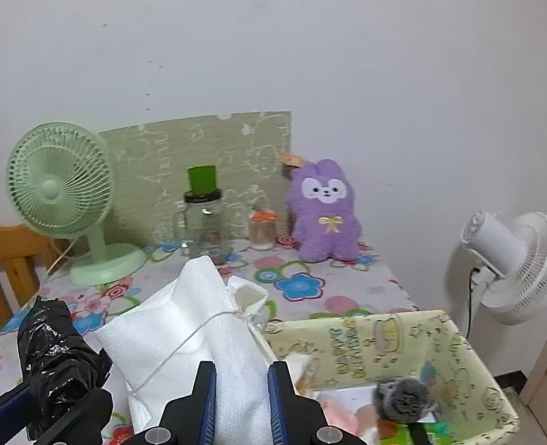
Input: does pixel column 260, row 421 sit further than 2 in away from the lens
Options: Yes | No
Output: Yes
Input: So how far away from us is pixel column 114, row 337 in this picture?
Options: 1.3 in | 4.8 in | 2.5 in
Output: 4.8 in
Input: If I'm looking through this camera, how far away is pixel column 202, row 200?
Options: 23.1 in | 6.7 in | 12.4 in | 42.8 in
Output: 23.1 in
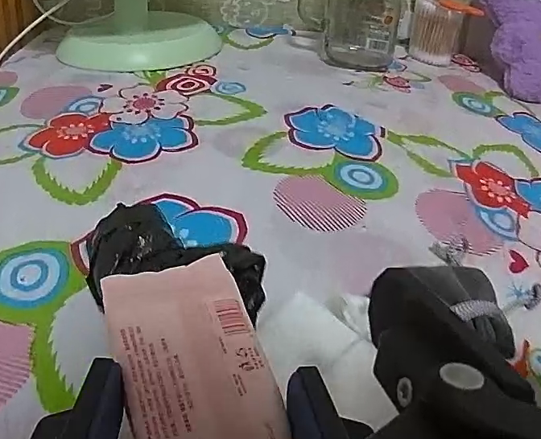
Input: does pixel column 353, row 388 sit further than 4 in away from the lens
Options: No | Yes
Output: Yes
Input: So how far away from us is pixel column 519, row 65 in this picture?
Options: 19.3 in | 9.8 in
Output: 19.3 in
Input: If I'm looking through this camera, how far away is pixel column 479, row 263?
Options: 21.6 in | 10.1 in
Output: 10.1 in
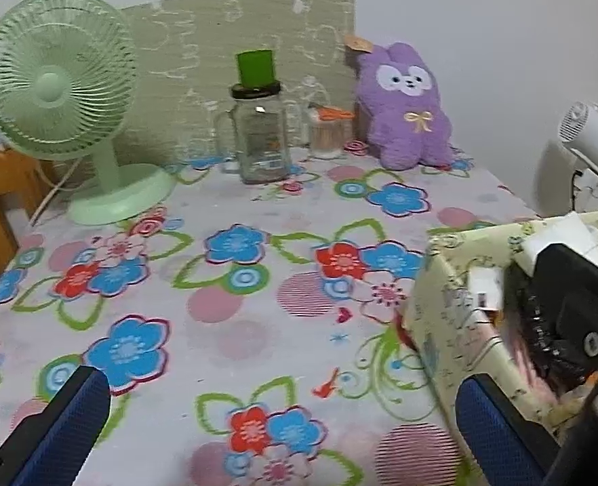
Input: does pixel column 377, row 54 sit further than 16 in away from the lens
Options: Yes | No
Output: Yes
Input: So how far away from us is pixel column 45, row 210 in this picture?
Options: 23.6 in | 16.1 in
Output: 23.6 in
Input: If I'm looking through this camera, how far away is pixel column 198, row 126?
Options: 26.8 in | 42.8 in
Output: 26.8 in
